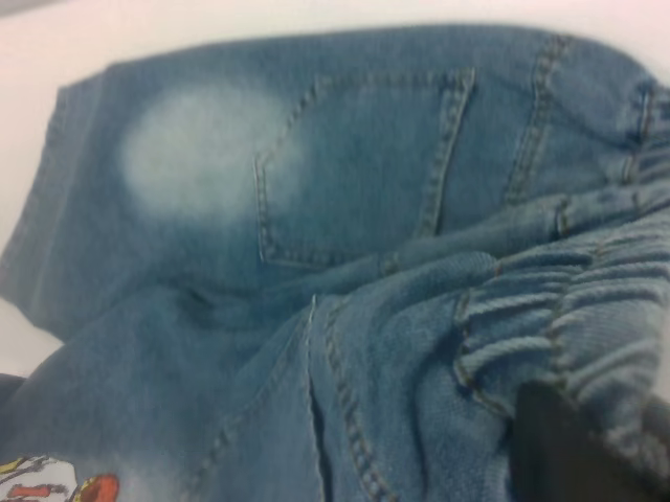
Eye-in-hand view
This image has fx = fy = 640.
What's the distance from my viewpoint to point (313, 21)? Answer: Around 47.5 centimetres.
